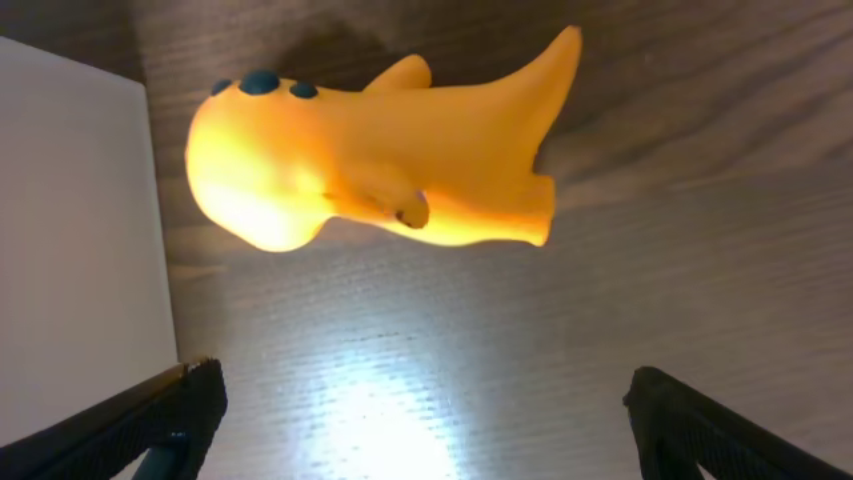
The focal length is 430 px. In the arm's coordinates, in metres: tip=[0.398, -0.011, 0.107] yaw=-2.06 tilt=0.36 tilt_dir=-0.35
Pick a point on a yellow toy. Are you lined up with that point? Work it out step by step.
Yellow toy: pixel (401, 155)
Spot straight below the gripper: (435, 292)
Gap right in the image ≈ -0.010 m
Gap up in the image ≈ 0.058 m
Image right, in the arm's axes = (cos(yaw), sin(yaw)) = (cos(-2.06), sin(-2.06)) = (-0.470, -0.883)
Image up, in the arm's axes = (-sin(yaw), cos(yaw)) = (0.883, -0.470)
Move = gap right * image right + gap up * image up = -0.010 * (-0.470, -0.883) + 0.058 * (0.883, -0.470) = (0.056, -0.018) m
Target = tip + move = (0.398, -0.011) + (0.056, -0.018) = (0.454, -0.029) m
Distance to move = sqrt(0.056^2 + (-0.018)^2) = 0.059 m
Lined up (within 0.02 m)? 0.059 >= 0.02, so no
